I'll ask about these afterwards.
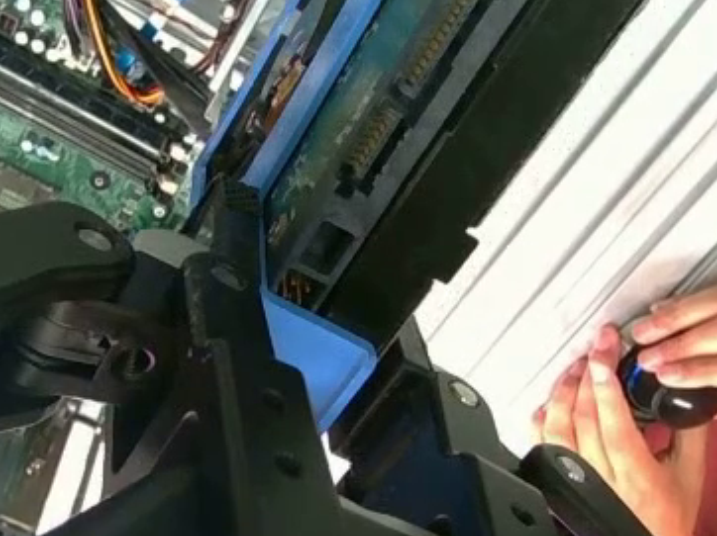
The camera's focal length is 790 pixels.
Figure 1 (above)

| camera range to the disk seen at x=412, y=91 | 4.8 in |
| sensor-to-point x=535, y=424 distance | 22.4 in |
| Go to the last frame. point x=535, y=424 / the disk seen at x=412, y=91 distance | 18.9 in |
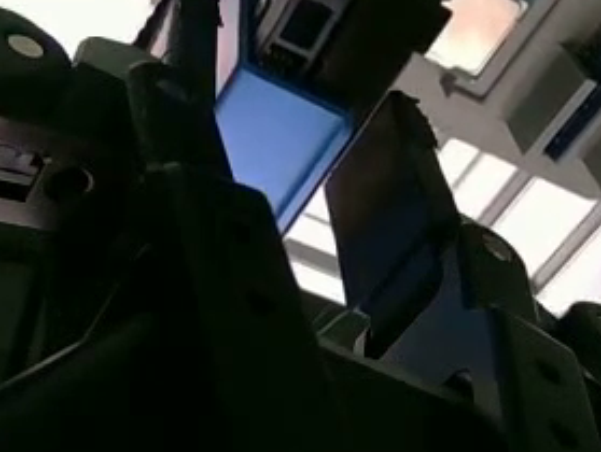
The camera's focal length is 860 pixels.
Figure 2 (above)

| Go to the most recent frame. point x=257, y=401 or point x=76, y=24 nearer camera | point x=257, y=401 |
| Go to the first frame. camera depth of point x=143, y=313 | 4.5 in |
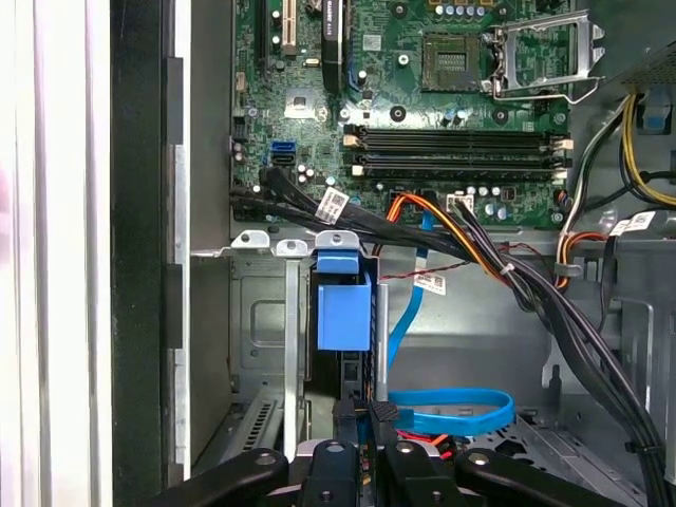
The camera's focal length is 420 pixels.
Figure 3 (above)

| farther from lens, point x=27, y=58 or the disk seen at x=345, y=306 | point x=27, y=58 |
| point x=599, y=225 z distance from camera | 12.3 in |
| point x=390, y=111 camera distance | 12.0 in |
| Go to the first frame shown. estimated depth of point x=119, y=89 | 15.4 in |
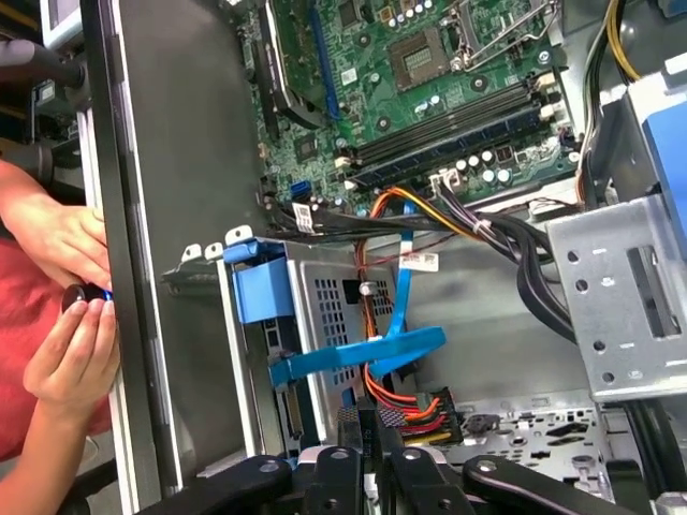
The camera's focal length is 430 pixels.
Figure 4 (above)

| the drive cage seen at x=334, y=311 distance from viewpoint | 9.5 in |
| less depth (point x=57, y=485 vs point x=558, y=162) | point x=558, y=162 |
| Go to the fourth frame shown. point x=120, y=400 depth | 20.0 in |
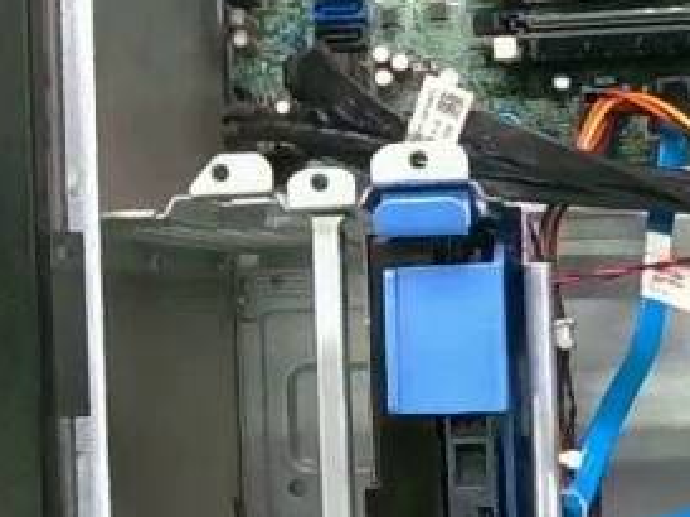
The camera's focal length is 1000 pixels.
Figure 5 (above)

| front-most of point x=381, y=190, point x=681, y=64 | point x=381, y=190 |
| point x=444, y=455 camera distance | 7.2 in |
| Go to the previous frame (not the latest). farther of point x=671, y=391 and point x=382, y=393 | point x=382, y=393 |
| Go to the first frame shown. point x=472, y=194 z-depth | 4.9 in |
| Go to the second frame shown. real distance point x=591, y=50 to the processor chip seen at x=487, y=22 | 1.7 in |
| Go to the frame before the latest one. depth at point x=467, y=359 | 12.4 in |
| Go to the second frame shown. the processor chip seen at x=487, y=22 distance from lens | 11.0 in |
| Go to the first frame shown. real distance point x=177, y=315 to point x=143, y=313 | 0.2 in |
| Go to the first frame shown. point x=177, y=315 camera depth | 4.5 in |
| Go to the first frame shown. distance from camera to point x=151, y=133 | 16.8 in |
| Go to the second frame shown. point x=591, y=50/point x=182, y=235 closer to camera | point x=182, y=235 |
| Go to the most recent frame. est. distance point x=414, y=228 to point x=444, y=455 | 1.7 in |
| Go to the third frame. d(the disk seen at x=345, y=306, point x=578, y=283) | 7.5 in |
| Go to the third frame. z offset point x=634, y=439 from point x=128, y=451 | 1.7 in |
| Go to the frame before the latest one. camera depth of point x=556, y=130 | 10.9 in |
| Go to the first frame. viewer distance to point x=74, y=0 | 13.7 in |
